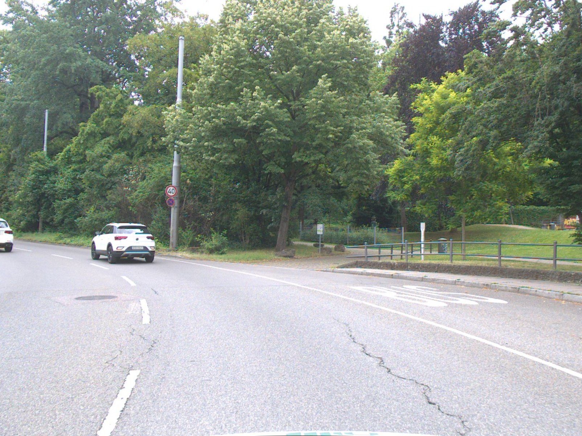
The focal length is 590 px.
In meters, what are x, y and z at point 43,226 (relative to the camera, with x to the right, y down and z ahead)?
(-18.73, 0.58, 44.81)

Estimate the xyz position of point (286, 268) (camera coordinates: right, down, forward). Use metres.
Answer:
(-0.16, 1.76, 21.41)

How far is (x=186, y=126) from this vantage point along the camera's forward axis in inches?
1121

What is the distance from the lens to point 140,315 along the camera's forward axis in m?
9.92

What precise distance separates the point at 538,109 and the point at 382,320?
9.84 m

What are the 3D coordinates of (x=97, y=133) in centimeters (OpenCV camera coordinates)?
(-1330, -555, 4062)

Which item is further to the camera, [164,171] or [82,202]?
[82,202]

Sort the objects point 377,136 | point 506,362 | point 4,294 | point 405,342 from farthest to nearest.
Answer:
point 377,136 > point 4,294 > point 405,342 > point 506,362

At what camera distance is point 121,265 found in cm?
2313

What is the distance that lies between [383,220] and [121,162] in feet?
99.9

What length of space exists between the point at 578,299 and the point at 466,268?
224 inches

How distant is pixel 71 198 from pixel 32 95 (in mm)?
16803

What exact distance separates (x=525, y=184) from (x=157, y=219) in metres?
19.1

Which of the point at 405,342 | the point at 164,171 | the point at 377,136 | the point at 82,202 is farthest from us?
the point at 82,202

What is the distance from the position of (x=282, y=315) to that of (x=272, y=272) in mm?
9620

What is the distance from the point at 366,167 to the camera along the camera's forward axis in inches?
1086

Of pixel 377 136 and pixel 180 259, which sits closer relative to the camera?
pixel 180 259

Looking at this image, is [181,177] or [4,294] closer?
[4,294]

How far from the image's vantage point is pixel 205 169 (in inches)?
1166

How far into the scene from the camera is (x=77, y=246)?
118 ft

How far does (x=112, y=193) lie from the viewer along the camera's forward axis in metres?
37.7

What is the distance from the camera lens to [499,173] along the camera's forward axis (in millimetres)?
24023

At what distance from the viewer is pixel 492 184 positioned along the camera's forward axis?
2350cm
